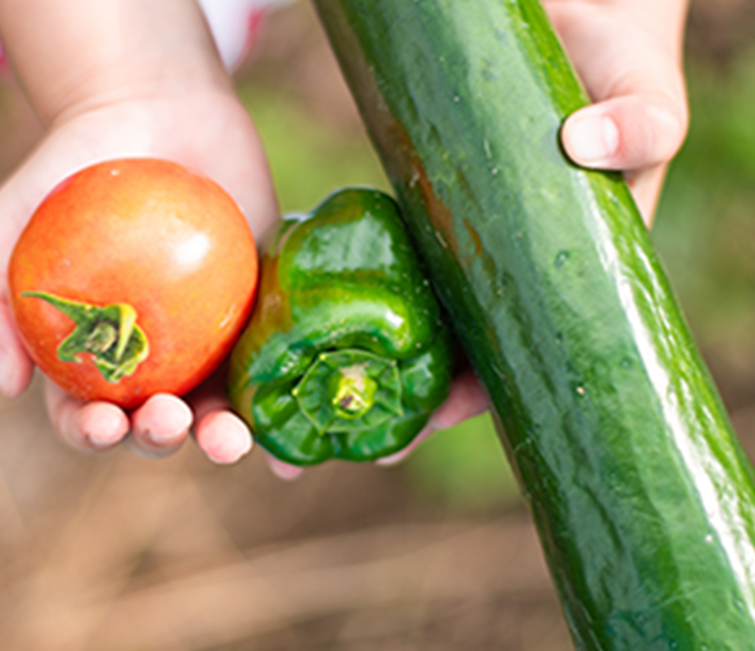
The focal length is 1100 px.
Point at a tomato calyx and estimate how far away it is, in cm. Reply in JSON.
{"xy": [100, 336], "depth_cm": 26.1}
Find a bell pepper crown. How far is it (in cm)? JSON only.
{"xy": [341, 337], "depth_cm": 29.0}
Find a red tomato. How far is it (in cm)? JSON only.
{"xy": [132, 281], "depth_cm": 26.7}
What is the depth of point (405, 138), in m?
0.289
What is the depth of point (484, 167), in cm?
27.7
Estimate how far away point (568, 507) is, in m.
0.272
